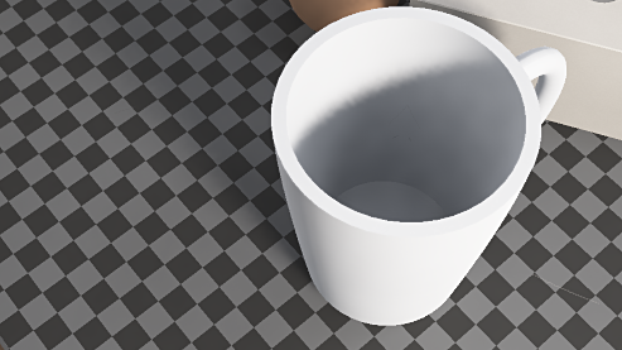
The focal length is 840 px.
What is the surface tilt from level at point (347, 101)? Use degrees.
86

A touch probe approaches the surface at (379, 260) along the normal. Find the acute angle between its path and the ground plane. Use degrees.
3

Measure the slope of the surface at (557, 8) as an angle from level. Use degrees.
0

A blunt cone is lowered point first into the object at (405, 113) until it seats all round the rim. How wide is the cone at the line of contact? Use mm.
77

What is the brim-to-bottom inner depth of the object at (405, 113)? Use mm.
105

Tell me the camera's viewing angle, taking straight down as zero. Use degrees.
28

